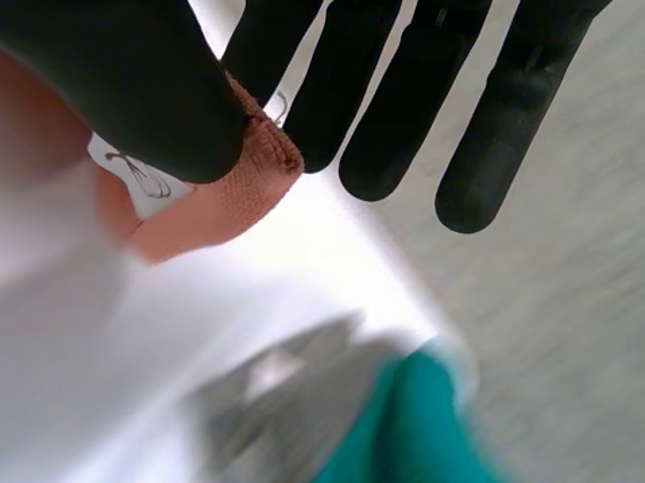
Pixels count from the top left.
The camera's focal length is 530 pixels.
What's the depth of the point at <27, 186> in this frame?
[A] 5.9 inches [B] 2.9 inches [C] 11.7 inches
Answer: C
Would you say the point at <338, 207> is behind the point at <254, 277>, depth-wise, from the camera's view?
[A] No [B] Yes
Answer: B
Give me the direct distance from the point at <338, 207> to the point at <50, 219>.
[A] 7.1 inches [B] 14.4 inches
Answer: B
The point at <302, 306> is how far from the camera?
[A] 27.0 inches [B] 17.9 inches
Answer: B
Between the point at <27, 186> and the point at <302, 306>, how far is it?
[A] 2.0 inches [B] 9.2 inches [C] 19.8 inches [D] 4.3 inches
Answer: B
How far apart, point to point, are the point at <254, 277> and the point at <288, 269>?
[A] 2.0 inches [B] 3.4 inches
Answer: A
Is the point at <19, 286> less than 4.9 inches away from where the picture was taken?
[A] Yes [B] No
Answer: B
